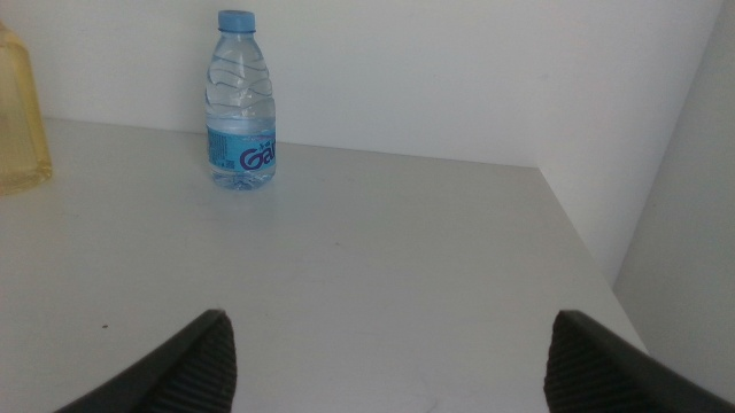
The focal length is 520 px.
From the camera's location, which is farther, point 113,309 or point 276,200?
point 276,200

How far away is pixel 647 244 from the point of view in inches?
26.51

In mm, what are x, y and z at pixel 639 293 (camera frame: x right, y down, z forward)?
(364, 110, 683)

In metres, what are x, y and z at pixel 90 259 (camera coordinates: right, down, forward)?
(-0.205, 0.038, 0.396)

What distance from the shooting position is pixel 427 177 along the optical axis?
603 mm

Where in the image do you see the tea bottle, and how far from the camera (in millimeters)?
[21, 121], 473 millimeters

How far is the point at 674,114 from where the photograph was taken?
24.46 inches

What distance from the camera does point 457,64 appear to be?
59.6 centimetres

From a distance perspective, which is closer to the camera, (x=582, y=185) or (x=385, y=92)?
(x=385, y=92)

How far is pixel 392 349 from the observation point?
33.5cm

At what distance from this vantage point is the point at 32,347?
310mm

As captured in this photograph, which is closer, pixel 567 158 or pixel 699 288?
pixel 699 288

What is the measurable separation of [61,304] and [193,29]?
356mm

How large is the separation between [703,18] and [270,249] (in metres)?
0.530

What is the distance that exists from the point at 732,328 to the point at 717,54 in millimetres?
291

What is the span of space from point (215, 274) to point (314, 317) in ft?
0.291

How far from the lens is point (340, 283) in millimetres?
395

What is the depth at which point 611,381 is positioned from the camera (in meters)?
0.091
